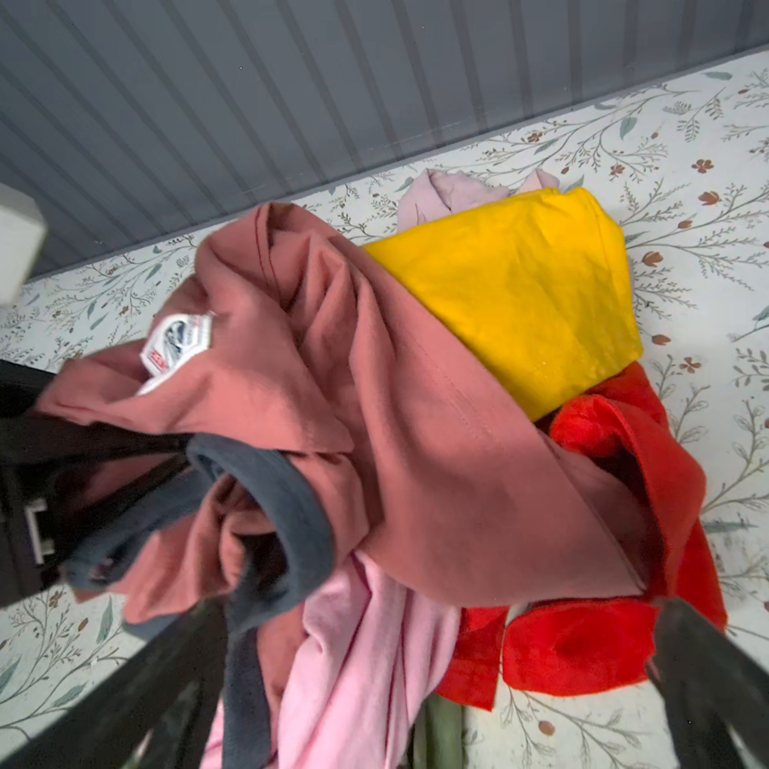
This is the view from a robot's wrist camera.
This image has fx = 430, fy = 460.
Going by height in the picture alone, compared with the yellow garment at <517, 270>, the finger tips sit lower.
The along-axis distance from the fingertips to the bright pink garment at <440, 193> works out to 42.5cm.
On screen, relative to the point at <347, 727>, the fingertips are higher.
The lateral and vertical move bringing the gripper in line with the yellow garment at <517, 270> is 4.3cm right and 3.1cm up.
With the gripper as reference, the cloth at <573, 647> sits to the right.
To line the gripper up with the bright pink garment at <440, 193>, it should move 0.4cm right and 4.2cm up.
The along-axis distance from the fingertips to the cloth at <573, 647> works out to 7.7cm.
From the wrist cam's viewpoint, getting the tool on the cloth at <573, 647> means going down.
